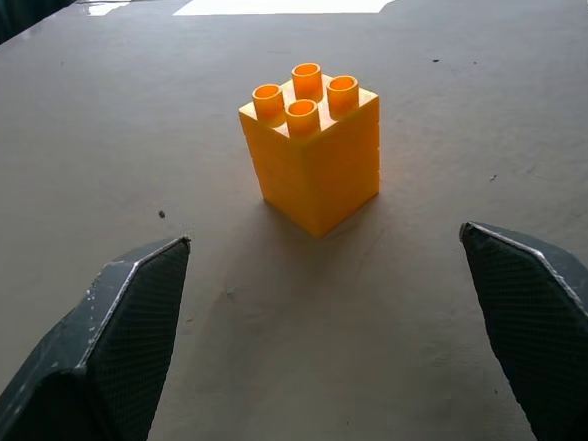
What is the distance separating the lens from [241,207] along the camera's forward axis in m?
0.160

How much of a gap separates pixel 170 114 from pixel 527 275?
0.650ft

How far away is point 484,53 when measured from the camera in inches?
8.47

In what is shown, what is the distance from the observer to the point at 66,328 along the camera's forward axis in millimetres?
61

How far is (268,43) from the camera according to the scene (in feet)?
0.874

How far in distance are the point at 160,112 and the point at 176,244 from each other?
0.156 m

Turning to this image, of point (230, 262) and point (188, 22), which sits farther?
point (188, 22)

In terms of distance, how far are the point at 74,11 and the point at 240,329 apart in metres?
0.435

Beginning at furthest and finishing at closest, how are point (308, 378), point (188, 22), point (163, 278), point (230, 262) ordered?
1. point (188, 22)
2. point (230, 262)
3. point (308, 378)
4. point (163, 278)

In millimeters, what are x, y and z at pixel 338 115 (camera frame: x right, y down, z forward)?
(14, -33, 123)

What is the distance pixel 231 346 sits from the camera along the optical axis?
0.384ft

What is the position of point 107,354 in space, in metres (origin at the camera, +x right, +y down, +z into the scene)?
(-0.029, 0.021, 0.060)

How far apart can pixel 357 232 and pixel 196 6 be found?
30.5 cm

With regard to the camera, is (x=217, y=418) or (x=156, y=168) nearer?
(x=217, y=418)

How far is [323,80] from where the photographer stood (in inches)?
5.31

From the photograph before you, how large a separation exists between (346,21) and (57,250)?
232 mm

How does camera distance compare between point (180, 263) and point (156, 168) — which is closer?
point (180, 263)

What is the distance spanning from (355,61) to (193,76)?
0.101m

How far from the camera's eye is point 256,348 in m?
0.115

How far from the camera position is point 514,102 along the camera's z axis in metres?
0.180

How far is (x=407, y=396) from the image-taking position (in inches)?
3.86

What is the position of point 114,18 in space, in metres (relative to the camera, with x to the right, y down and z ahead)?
(-0.167, -0.189, 0.364)

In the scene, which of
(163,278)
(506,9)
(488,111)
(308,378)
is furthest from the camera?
(506,9)
